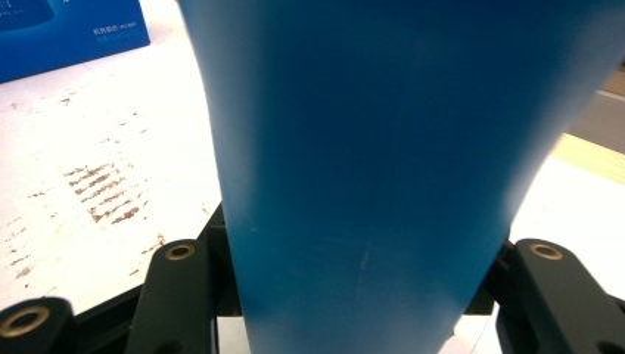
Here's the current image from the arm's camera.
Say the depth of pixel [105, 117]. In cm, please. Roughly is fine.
That's 28 centimetres.
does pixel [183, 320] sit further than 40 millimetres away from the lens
yes
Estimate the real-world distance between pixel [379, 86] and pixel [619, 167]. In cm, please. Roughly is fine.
Roughly 36 centimetres.
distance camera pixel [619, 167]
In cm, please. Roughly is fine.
Maybe 28 centimetres.
